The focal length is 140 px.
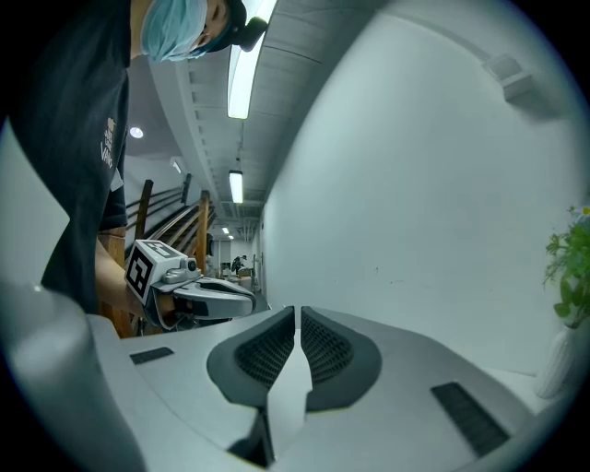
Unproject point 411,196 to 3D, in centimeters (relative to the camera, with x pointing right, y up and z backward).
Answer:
(32.9, 10.9, -32.2)

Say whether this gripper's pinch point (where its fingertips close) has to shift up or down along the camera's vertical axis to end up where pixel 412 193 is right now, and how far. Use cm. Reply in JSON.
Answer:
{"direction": "up", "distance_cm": 17.3}

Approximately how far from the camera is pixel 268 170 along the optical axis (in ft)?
8.061

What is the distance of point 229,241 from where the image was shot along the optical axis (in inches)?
156.40

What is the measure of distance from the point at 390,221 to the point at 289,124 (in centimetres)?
180.2

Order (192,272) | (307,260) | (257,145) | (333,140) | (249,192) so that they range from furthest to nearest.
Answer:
(249,192), (257,145), (307,260), (333,140), (192,272)

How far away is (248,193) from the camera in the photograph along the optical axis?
3263mm

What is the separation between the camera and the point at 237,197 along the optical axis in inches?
110.71

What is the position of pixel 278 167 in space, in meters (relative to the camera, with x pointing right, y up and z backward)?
(-0.252, 1.015, -1.952)

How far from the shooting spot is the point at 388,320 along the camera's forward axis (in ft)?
1.192

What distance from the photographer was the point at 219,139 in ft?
5.369

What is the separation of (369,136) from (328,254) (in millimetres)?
589

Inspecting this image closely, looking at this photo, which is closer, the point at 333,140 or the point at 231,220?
the point at 333,140

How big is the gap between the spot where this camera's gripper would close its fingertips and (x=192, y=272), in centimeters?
18.0

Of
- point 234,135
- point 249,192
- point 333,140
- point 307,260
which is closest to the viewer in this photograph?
point 333,140

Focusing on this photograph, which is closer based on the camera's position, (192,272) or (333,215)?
(192,272)

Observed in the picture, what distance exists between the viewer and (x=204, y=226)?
2.458 m

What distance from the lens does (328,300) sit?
0.716m

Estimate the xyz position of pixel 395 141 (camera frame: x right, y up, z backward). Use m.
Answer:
(0.326, 0.306, -0.345)

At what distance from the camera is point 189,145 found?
4.483 feet

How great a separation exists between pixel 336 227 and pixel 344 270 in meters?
0.216

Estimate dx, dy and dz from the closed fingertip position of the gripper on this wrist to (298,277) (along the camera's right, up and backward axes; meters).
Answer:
(0.028, -0.304, -1.055)

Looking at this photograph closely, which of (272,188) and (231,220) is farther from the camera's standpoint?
(231,220)

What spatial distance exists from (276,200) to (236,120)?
3.997 feet

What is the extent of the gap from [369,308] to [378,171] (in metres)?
0.501

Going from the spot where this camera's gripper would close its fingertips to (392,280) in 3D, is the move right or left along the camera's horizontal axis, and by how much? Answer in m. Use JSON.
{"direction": "right", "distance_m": 0.309}

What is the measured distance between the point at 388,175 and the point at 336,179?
0.319m
